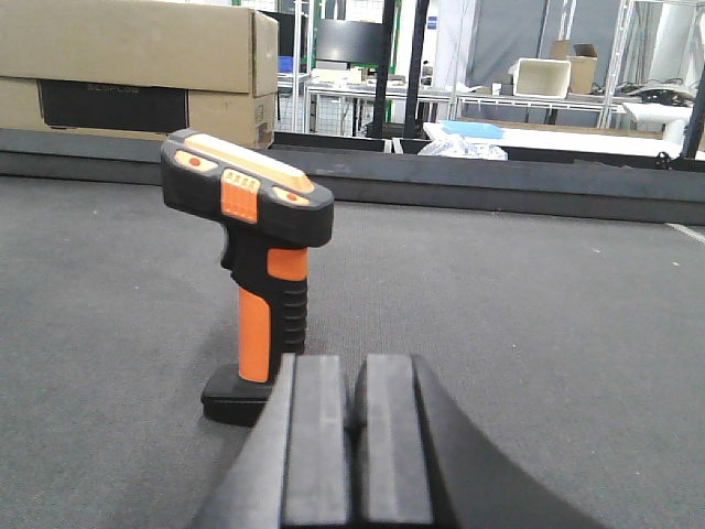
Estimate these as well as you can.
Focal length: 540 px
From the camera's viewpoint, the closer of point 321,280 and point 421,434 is point 421,434.
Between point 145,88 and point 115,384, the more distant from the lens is point 145,88.
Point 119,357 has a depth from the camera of 44.0cm.
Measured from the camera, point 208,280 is 59.4cm away.
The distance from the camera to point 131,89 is 93.3cm.
